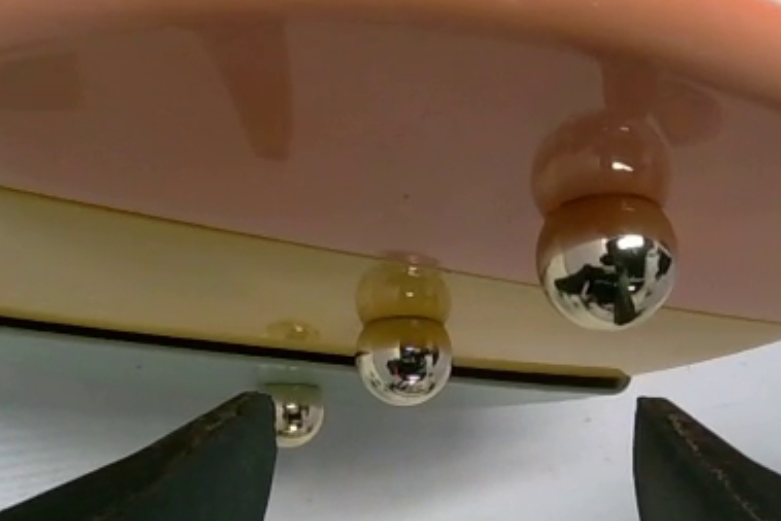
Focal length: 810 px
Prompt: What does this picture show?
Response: It shows a close-up of glossy pinkish, yellowish and pale blue-green panels, each with a round shiny metal knob, with two dark gripper fingers at the bottom.

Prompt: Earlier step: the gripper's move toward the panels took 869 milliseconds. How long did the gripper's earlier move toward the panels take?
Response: 869 milliseconds

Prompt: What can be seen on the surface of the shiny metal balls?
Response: They have mirror-like reflections with bright highlights and dark shapes.

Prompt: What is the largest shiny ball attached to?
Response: It is attached to the pinkish-orange panel.

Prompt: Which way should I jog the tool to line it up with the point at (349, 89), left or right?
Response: Easy: left.

